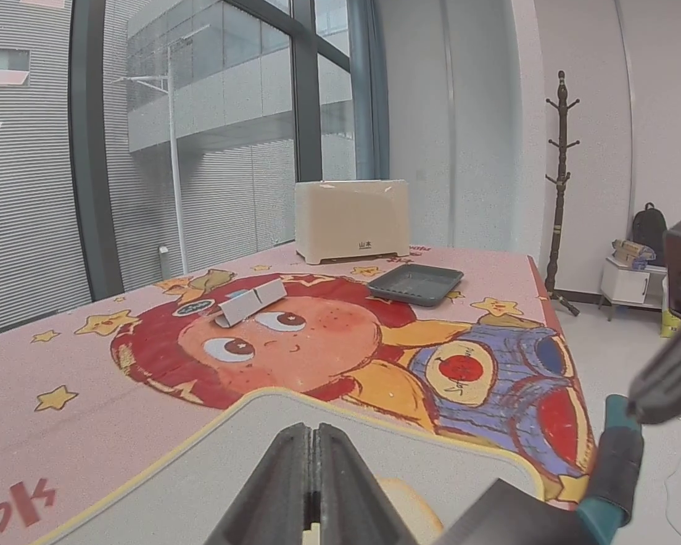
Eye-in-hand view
Q1. From the camera's viewpoint, is the surface at (202, 471) closer in than the surface at (247, 218)? (yes/no)
A1. yes

Q2. From the camera's viewpoint, is the surface at (308, 147) closer in than the surface at (467, 234)? (yes/no)
A2. yes

Q3. From the camera's viewpoint, is the surface at (259, 427) closer in than the surface at (354, 55)? (yes/no)
A3. yes

Q4. Depth reading at the surface at (539, 473)?
A4. about 15 centimeters

Q5. The surface at (539, 473) and the surface at (467, 234): distance?
A5. about 281 centimeters

